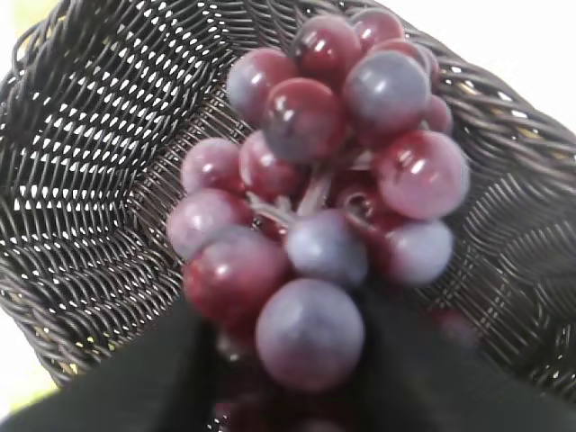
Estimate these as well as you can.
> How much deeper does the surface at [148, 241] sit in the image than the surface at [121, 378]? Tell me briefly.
Close to 21.8 cm.
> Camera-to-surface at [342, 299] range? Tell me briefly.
Roughly 8.1 cm from the viewpoint.
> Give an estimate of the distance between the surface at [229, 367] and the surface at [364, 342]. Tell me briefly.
About 2.8 cm, straight-line.
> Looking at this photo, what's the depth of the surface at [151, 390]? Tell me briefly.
Estimated at 6.4 cm.
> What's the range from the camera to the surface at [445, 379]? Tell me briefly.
6.6 cm, roughly.
